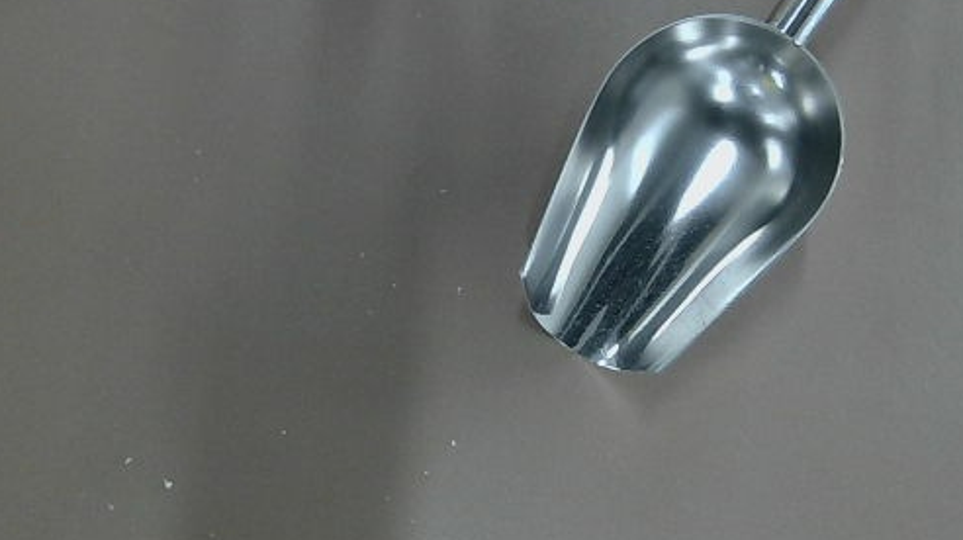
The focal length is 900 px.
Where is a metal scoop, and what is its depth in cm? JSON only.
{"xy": [687, 224], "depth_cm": 35.3}
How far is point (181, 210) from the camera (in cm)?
38.2
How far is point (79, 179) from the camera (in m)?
0.383
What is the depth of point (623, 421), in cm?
37.5
